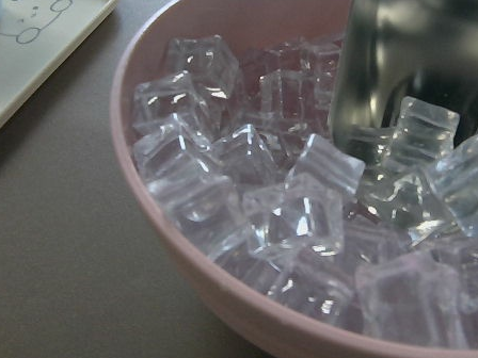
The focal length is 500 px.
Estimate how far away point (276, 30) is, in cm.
25.7
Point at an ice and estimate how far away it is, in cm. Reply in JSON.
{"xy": [426, 128], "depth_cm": 19.6}
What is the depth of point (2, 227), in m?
0.235
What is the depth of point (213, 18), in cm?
23.0
